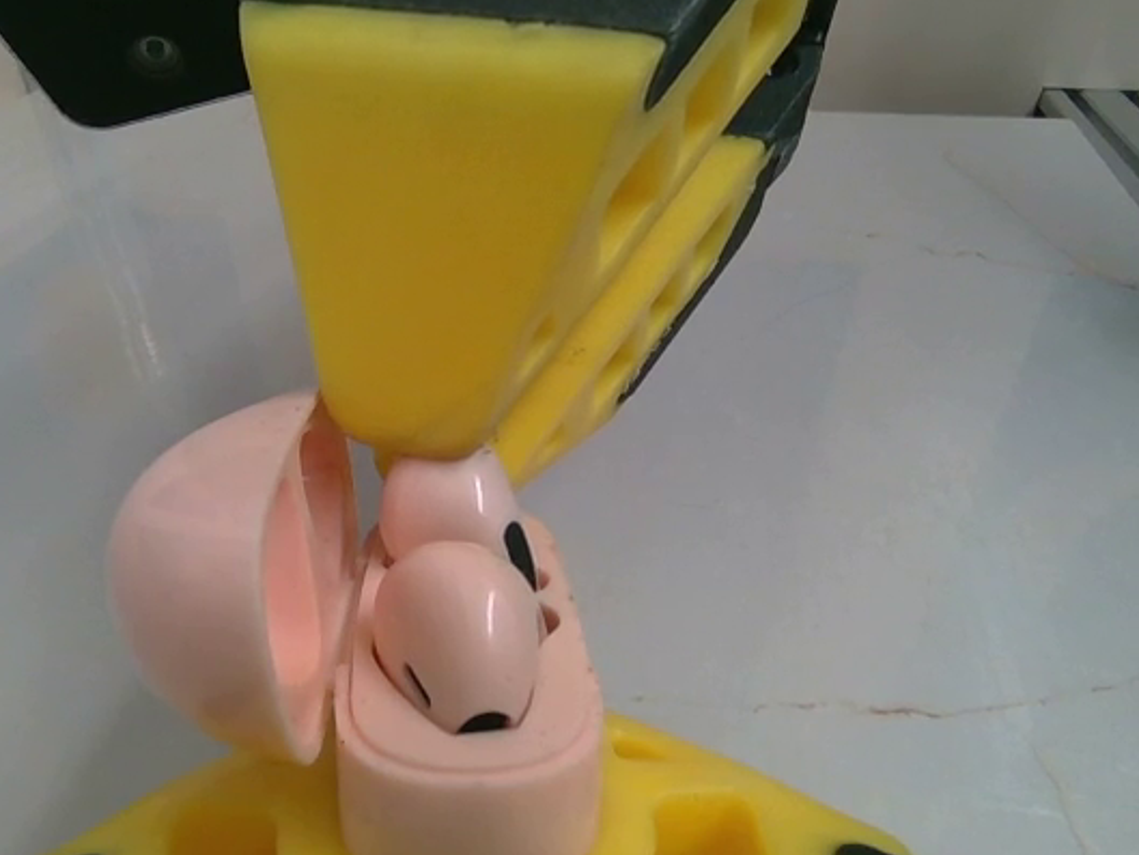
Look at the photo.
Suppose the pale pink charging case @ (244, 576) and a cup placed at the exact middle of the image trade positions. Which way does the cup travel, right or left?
left
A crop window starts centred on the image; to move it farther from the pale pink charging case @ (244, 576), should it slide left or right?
right
